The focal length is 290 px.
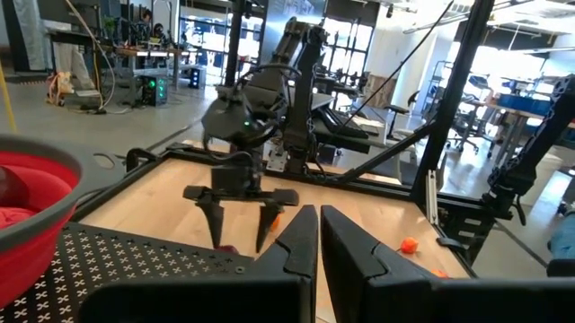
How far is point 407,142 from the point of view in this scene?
2.553 feet

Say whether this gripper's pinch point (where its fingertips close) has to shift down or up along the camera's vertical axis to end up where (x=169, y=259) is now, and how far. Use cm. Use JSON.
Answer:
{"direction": "down", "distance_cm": 6.8}

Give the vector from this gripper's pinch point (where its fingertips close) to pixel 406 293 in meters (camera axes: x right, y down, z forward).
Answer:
(0.007, 0.000, -0.067)

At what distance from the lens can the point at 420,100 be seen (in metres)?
5.00

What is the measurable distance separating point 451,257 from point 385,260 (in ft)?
2.11

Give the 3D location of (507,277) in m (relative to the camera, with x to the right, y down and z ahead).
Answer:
(1.596, 0.833, 2.111)

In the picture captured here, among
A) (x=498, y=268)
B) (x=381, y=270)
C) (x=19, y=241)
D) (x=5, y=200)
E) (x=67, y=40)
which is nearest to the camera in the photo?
(x=381, y=270)

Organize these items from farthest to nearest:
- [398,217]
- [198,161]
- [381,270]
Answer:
[198,161], [398,217], [381,270]

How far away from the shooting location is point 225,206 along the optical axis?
636 mm

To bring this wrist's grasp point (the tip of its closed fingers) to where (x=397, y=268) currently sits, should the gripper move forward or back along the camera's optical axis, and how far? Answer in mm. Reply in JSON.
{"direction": "back", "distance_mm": 49}

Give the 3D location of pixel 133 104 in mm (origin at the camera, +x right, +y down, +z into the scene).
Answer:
(-2525, -969, 4667)

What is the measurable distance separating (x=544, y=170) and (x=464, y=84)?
3.58 metres

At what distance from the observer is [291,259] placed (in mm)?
65

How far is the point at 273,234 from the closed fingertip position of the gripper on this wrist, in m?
0.48

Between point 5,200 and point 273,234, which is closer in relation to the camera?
point 5,200

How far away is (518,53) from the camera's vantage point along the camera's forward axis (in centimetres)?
456.2

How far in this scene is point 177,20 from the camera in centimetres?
523.6

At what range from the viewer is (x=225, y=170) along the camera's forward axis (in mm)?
403

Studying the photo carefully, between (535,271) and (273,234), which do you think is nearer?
(273,234)

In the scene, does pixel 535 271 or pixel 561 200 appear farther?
pixel 561 200

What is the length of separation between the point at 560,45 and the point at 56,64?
24.486ft

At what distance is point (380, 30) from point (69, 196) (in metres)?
5.63

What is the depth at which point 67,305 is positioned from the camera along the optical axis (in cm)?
20.5

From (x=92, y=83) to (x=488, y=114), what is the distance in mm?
6280

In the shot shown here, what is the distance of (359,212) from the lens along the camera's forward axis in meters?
0.72

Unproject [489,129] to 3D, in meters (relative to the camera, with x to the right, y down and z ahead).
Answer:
(3.331, -0.582, 4.813)

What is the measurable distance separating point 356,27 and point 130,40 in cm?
371.9
